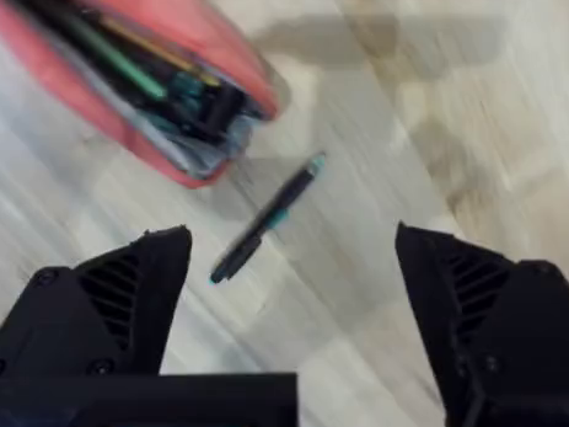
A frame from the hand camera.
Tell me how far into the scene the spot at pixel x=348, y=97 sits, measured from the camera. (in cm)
33.2 centimeters from the camera.
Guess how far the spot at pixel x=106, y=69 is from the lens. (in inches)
Close to 11.4 inches.
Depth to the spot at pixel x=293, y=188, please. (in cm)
Looks like 35.2 centimeters.
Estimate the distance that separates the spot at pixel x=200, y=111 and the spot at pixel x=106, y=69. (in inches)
Close to 2.6 inches.
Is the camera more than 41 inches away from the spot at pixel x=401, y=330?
Nope
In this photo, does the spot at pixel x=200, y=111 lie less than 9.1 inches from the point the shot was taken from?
Nope
